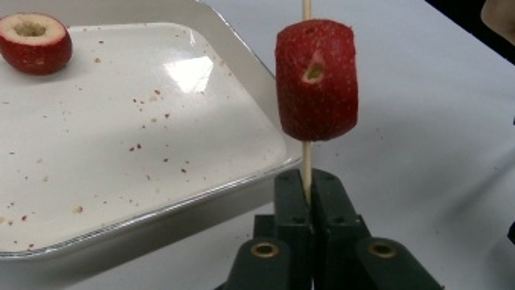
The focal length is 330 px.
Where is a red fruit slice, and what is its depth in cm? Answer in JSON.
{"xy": [316, 43], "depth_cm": 7.5}
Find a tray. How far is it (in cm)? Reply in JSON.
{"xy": [93, 147], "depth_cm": 14.3}
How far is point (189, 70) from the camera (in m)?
0.19
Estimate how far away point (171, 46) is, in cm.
20.2
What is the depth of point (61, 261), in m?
0.12
